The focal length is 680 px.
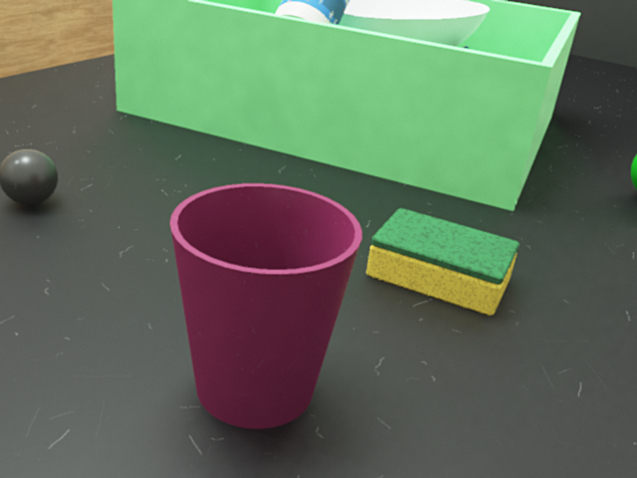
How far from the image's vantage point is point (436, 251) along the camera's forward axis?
16.92 inches

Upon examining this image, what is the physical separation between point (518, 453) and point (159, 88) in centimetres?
48.2

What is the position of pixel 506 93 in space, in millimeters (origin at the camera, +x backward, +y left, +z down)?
(-531, -146, -113)

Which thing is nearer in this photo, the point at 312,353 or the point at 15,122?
the point at 312,353

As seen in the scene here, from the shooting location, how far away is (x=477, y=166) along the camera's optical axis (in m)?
0.564

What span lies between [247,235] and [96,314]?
0.360 ft

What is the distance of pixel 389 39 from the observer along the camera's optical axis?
548 millimetres

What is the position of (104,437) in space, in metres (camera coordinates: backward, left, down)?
(-0.304, 0.097, 0.090)

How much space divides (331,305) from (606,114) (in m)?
0.684

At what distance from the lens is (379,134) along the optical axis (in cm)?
58.6

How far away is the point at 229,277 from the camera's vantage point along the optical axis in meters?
0.267

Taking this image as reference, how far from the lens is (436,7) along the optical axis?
0.765 m

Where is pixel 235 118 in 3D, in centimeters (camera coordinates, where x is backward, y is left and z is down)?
(-63.5, 7.8, -11.3)

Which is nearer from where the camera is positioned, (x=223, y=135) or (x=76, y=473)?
(x=76, y=473)

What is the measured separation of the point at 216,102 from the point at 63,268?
268 millimetres

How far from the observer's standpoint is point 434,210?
552 millimetres

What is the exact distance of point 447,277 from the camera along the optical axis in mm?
424

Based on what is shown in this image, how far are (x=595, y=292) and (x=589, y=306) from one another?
0.070 ft

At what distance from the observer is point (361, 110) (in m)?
0.583

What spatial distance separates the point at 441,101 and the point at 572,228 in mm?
147
